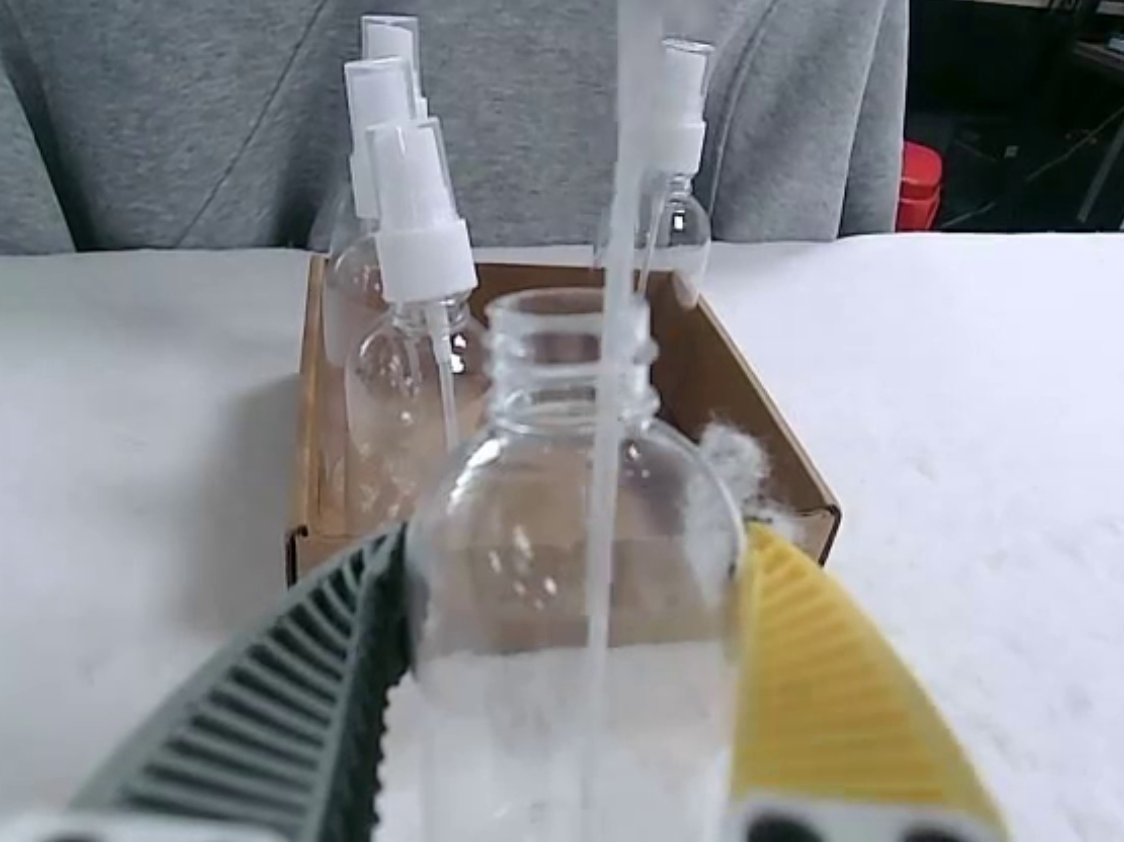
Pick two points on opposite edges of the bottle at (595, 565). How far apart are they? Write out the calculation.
Actual size ~ 4.1 cm
Edges: (406, 565), (738, 565)
Size in the image = 738 - 406 = 332 px
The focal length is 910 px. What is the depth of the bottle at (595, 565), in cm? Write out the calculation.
Depth = focal length * actual size / size in the image = 910 * 4.1 / 332 = 11.2 cm
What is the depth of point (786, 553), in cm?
11.5
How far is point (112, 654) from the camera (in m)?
0.29
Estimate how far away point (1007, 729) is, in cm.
29.3
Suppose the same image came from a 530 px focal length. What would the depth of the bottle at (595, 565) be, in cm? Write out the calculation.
Depth = focal length * actual size / size in the image = 530 * 4.1 / 332 = 6.5 cm
